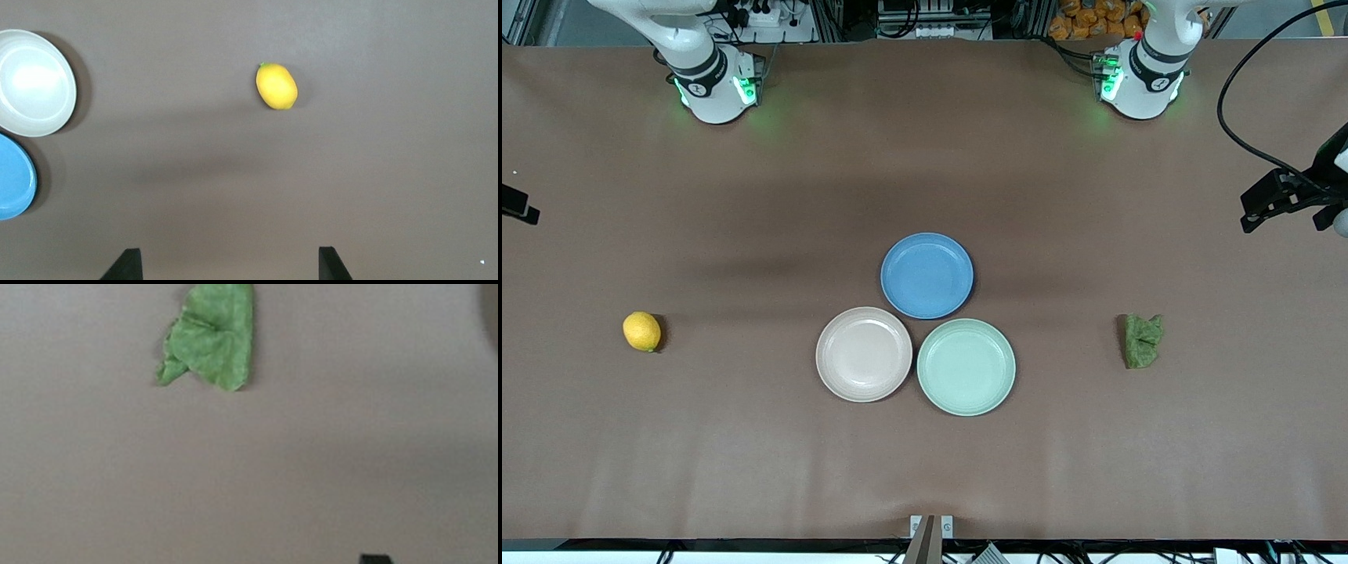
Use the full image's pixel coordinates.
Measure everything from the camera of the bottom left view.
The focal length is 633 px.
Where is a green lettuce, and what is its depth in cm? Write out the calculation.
Location: (212, 330)
Endpoints: (171, 324), (252, 330)
Apparent size = sqrt((252 - 171)^2 + (330 - 324)^2) = 81 px
True size ≈ 7.7 cm
Depth = focal length * true size / apparent size = 633 * 7.7 / 81 = 60.2 cm
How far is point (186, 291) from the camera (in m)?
0.605
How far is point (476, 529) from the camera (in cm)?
62.0
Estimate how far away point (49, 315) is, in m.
0.606
